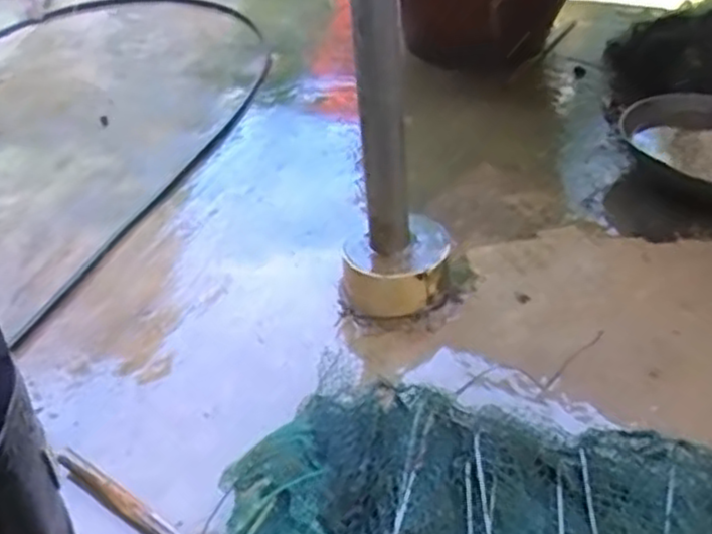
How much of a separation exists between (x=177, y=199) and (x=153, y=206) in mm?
44

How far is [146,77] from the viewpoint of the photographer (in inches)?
67.55

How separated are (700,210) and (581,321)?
319 millimetres

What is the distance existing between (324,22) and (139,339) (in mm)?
1299

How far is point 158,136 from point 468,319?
794mm

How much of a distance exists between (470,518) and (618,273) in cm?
56.4

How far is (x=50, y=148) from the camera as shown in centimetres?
147.9

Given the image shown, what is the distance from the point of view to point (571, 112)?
160.2 cm

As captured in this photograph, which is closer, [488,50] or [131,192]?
[131,192]

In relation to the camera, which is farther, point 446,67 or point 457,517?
point 446,67

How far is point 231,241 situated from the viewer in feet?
4.048

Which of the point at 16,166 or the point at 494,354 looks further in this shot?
the point at 16,166

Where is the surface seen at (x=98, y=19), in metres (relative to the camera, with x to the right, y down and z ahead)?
(-0.645, -0.621, 1.909)

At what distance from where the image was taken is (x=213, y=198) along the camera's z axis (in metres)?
1.326

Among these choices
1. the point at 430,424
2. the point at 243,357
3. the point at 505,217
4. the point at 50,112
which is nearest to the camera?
the point at 430,424

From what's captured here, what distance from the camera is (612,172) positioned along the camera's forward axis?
1.346m

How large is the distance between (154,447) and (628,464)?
1.812 feet

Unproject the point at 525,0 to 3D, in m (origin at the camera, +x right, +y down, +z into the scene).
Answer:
(0.364, -0.570, 1.590)

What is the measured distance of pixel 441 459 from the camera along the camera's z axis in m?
0.796

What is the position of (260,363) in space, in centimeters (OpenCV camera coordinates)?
(-12.7, 13.1, 101.8)

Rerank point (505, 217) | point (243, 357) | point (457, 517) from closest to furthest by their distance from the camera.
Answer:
point (457, 517), point (243, 357), point (505, 217)

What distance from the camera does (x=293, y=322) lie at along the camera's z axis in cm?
107.0

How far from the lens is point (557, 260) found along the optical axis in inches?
46.08
